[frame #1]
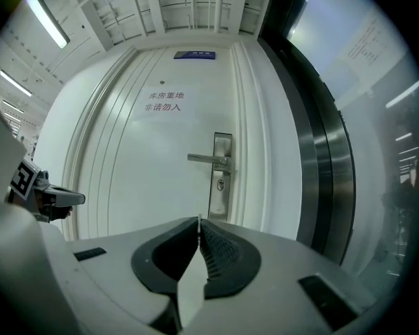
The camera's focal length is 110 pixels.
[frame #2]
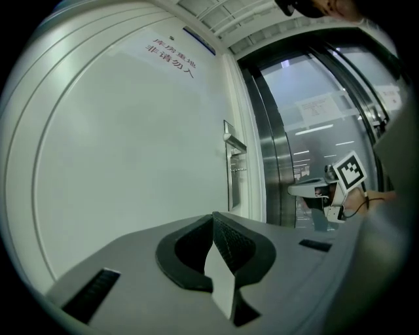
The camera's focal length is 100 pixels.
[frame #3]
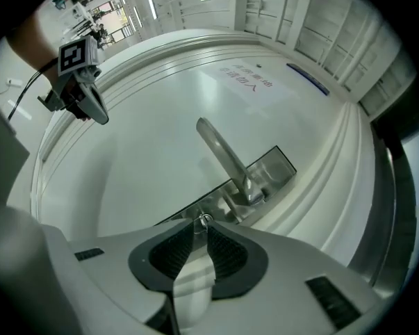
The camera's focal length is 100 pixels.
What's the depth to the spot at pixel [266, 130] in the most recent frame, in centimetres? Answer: 22.2 cm
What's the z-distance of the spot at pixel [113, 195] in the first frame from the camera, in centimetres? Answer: 34.2 cm
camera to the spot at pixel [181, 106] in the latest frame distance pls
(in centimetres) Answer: 24.6 cm
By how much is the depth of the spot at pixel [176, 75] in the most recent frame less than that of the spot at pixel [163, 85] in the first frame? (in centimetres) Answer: 15.2 cm
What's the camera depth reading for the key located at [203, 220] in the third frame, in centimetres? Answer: 15.8 cm
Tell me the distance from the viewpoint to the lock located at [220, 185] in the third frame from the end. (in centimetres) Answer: 37.7 cm
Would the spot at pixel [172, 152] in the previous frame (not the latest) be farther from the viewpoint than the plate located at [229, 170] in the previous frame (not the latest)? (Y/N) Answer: N
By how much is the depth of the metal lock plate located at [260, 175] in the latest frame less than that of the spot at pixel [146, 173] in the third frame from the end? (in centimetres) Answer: 18.8 cm
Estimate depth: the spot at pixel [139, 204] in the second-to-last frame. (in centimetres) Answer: 13.1 cm
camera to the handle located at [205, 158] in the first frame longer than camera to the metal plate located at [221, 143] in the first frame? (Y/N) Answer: N
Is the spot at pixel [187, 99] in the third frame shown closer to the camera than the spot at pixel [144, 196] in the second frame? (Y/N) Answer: N
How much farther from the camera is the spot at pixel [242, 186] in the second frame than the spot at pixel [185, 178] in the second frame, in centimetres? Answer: 16.2 cm
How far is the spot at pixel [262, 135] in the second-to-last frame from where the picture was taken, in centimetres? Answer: 65.3 cm
